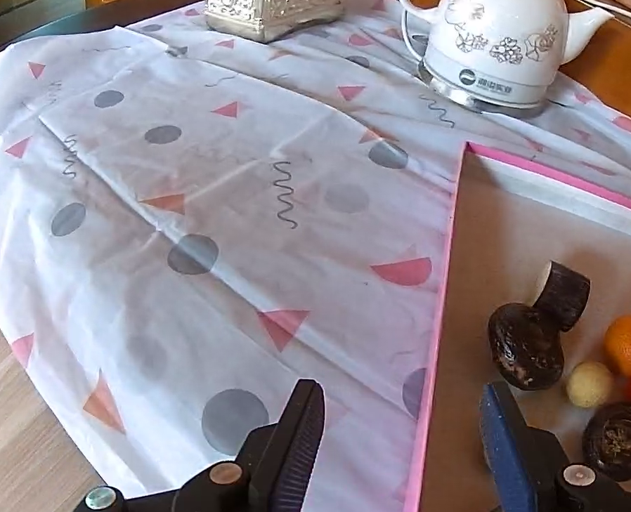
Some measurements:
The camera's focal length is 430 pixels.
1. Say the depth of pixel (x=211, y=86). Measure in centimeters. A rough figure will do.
~38 cm
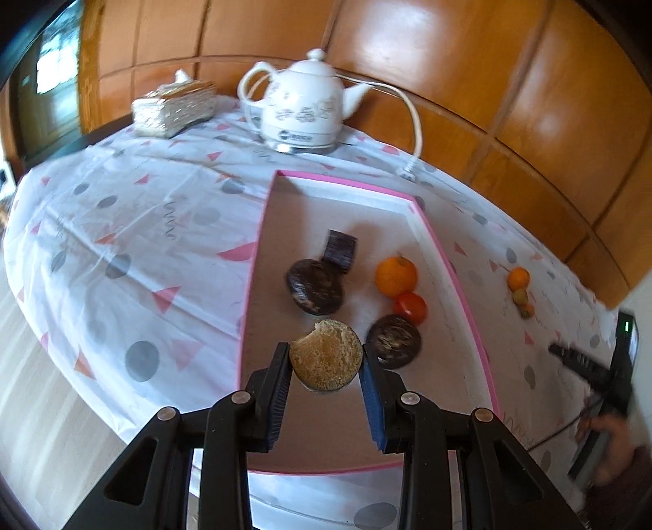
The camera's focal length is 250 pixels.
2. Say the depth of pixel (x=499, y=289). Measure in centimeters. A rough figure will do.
~30 cm
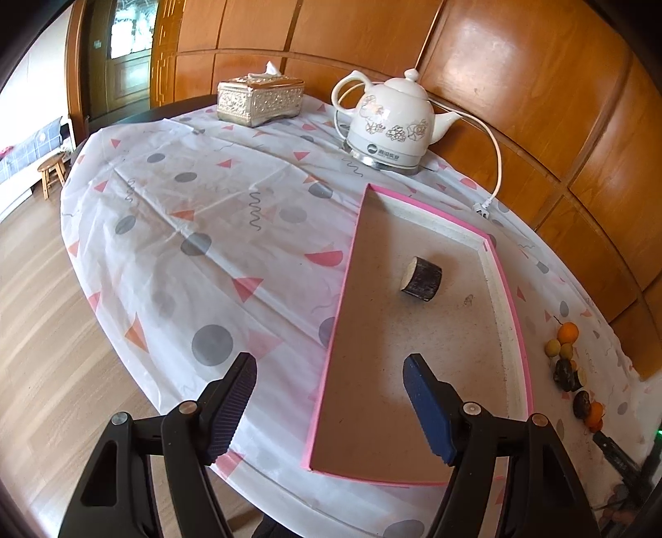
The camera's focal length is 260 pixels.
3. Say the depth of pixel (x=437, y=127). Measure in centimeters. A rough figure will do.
~35 cm
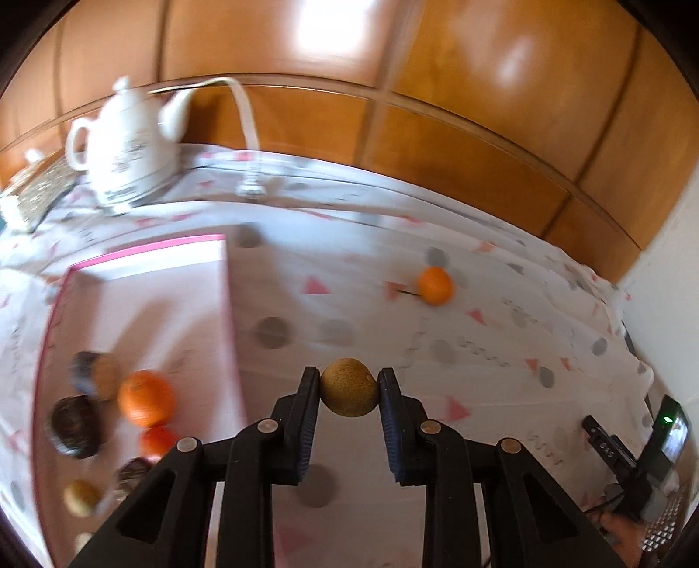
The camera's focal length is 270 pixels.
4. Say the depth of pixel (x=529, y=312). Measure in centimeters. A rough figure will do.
~31 cm
